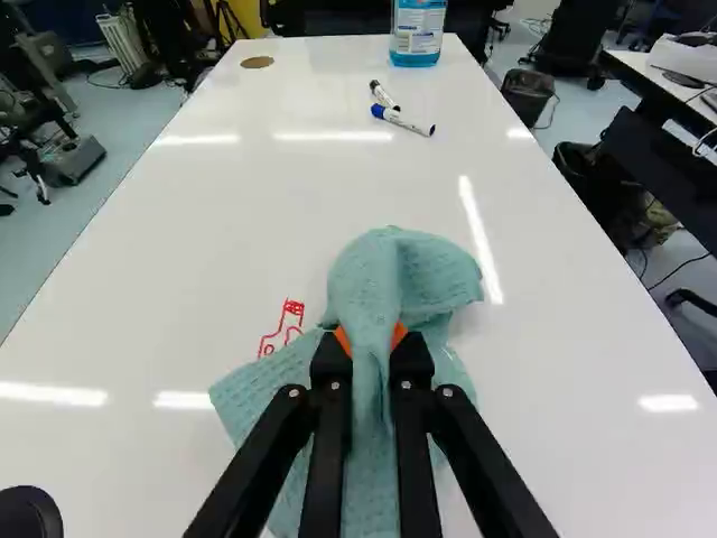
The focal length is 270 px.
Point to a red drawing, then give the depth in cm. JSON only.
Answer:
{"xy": [281, 328], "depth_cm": 23.1}

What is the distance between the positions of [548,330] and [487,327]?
52mm

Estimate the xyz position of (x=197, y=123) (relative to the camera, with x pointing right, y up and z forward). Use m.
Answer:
(-0.285, 0.259, 0.438)

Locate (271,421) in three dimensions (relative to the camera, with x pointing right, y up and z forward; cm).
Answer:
(-4.1, -5.9, 11.1)

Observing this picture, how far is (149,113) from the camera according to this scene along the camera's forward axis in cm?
216.5

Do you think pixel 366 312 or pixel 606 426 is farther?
pixel 606 426

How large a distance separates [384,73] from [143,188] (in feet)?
1.679

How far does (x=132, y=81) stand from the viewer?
8.005 feet

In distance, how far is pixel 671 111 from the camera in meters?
0.544

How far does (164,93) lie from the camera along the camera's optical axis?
2.397 metres

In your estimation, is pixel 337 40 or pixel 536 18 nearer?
pixel 337 40

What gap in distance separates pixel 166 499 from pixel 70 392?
4.62 inches

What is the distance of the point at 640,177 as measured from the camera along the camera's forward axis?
653 mm

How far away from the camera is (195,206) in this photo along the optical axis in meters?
0.320

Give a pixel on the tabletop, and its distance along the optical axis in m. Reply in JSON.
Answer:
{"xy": [259, 201], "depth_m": 0.327}

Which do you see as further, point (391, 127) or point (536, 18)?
point (536, 18)

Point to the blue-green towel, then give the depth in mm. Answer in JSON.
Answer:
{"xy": [387, 274], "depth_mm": 165}

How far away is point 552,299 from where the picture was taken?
9.77 inches

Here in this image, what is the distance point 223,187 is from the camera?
1.119 feet

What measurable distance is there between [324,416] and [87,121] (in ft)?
10.994
